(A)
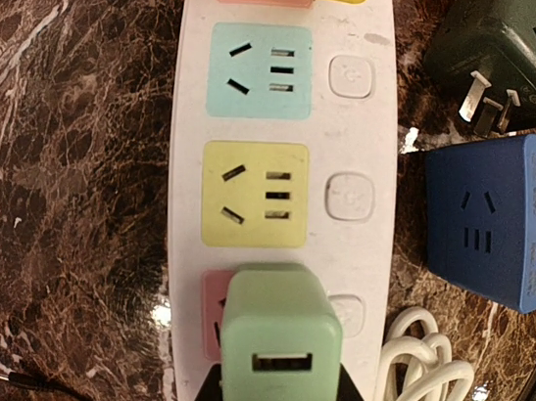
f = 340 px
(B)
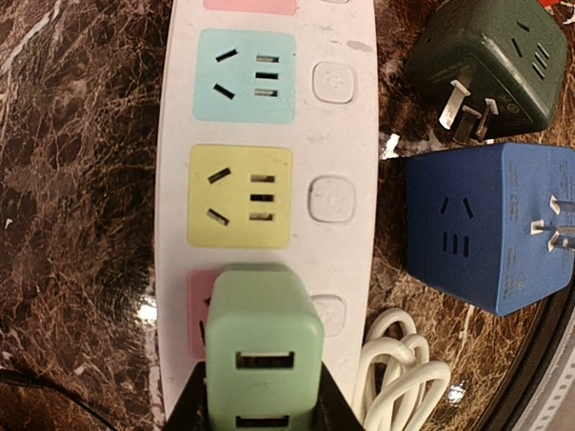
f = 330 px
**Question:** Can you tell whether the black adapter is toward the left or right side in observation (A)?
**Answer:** right

